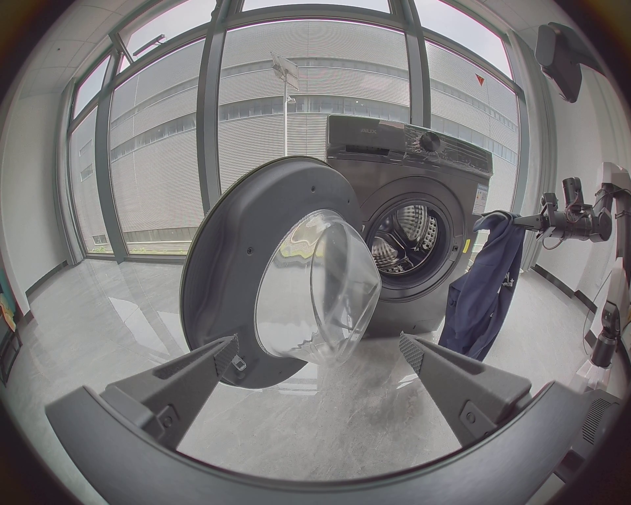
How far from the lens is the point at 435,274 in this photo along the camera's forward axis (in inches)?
22.23

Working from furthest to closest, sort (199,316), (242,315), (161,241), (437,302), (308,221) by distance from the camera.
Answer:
(161,241) → (437,302) → (308,221) → (242,315) → (199,316)

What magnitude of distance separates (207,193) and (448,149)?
1.349 m

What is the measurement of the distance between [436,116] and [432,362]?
1.607m

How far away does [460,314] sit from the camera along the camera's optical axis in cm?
31.7

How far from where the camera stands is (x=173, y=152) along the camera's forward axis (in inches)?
37.98

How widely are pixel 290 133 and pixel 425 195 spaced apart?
3.305ft

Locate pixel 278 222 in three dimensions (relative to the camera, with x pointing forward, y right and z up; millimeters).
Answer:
(203, -45, 37)

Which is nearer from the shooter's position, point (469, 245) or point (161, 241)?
point (469, 245)

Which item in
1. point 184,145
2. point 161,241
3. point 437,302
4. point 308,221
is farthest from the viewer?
point 161,241

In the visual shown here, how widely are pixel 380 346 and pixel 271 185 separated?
784 millimetres

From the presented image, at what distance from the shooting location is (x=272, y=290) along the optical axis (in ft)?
0.704

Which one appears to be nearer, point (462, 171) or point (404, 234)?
point (462, 171)

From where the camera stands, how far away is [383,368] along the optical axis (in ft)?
1.908

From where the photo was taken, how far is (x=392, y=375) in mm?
543

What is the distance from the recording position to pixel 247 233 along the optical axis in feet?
0.559

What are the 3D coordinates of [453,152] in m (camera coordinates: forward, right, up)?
(0.379, 0.414, 0.302)

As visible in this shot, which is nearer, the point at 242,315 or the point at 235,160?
the point at 242,315

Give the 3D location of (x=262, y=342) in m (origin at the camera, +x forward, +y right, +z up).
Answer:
(0.229, -0.078, -0.134)

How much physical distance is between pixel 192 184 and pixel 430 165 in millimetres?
1475

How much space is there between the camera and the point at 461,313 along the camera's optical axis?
0.316m

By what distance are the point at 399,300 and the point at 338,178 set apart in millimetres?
539

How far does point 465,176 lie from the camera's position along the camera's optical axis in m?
0.406
